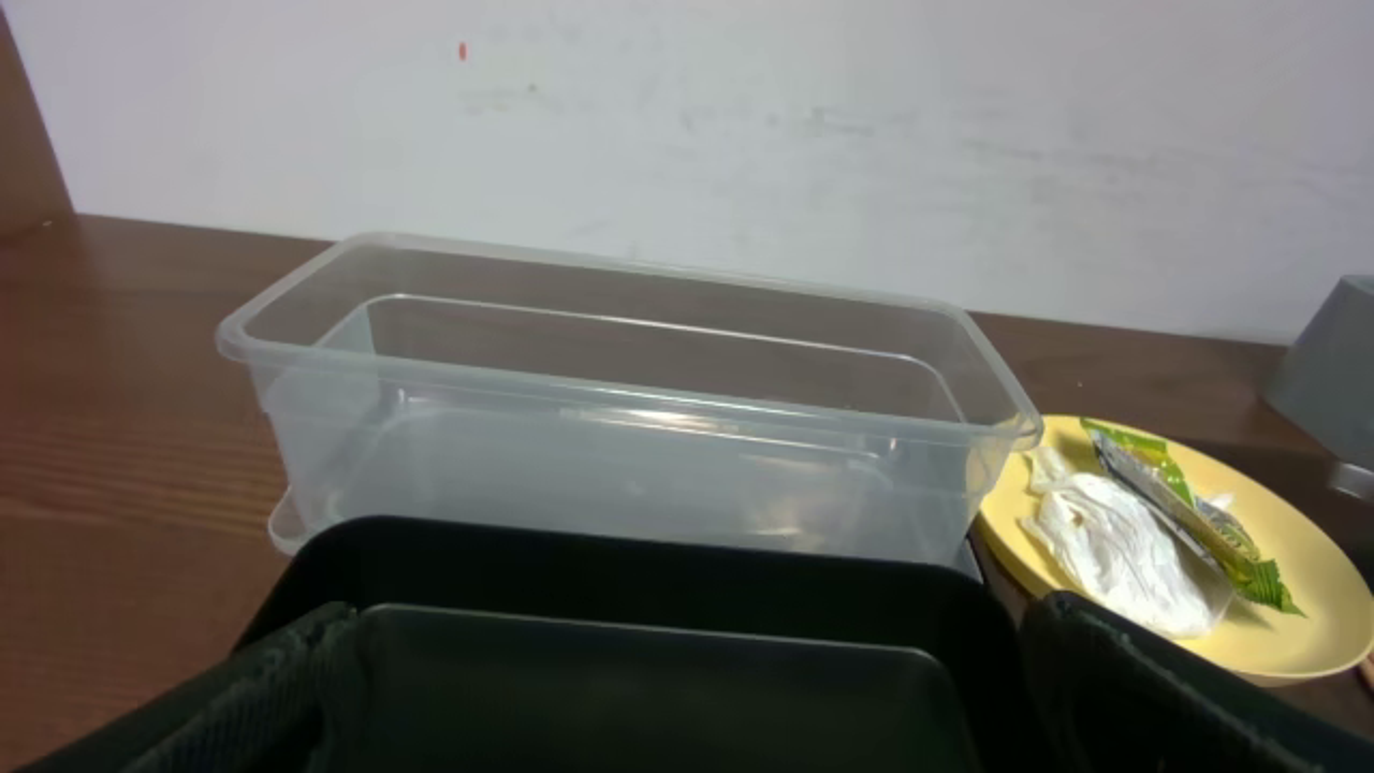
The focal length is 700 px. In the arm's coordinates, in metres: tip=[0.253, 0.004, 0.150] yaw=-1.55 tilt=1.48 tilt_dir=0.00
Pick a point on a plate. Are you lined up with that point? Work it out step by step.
Plate: at (1280, 647)
Spot straight below the gripper: below the image
Offset right in the image: about 0.289 m
Offset up in the image: about 0.141 m
Image right, in the arm's axes = (cos(yaw), sin(yaw)) = (cos(-1.55), sin(-1.55)) = (0.021, -1.000)
Image up, in the arm's axes = (-sin(yaw), cos(yaw)) = (1.000, 0.021)
Move = offset right * image right + offset up * image up = 0.289 * (0.021, -1.000) + 0.141 * (1.000, 0.021) = (0.147, -0.286) m
New position = tip + move = (0.253, 0.004) + (0.147, -0.286) = (0.400, -0.282) m
Distance to move = sqrt(0.147^2 + (-0.286)^2) = 0.322 m
Lined up (within 0.02 m)? 0.322 >= 0.02, so no
